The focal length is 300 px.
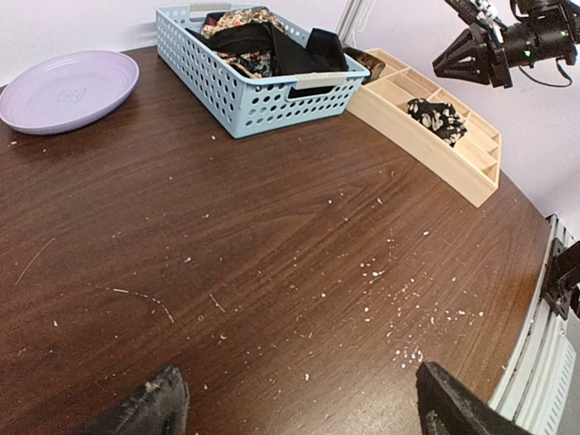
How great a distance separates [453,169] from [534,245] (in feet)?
0.697

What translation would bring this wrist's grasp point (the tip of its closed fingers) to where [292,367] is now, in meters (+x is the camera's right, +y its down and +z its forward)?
(-0.006, 0.053, 0.117)

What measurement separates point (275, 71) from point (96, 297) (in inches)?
13.89

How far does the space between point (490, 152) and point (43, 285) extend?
2.231 ft

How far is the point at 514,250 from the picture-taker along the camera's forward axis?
15.21 inches

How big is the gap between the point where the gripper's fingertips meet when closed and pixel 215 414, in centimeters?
12.5

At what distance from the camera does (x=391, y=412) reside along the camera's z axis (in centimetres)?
20.7

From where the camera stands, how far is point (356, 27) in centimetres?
71.5

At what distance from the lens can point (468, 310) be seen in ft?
0.956

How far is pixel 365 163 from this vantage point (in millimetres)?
384

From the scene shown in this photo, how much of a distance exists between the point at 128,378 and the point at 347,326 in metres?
0.176

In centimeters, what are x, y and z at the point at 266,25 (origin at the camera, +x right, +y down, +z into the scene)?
(-4.8, -30.4, 39.3)

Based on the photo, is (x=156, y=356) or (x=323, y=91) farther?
(x=323, y=91)

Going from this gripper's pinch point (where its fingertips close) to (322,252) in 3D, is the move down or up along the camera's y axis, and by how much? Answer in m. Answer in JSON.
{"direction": "up", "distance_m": 0.028}

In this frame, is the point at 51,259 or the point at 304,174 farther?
the point at 304,174

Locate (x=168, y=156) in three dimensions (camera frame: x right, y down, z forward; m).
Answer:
(-0.137, -0.073, 0.295)

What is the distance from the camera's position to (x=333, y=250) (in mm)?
287

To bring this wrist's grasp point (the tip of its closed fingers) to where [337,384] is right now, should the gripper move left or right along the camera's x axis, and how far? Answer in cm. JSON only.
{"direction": "right", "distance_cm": 2.9}

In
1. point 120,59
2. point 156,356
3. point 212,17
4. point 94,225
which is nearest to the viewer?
point 156,356

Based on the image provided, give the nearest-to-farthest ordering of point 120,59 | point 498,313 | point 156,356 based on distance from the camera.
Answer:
point 156,356 < point 498,313 < point 120,59

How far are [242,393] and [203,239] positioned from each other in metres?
0.130

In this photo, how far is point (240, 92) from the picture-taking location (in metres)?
0.284

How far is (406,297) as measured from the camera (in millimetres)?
278

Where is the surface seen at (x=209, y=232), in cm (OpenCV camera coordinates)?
(-7.7, 0.5, 25.8)

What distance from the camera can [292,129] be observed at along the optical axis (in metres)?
0.382

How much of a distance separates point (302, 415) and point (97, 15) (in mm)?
603

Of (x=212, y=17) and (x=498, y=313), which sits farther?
(x=212, y=17)
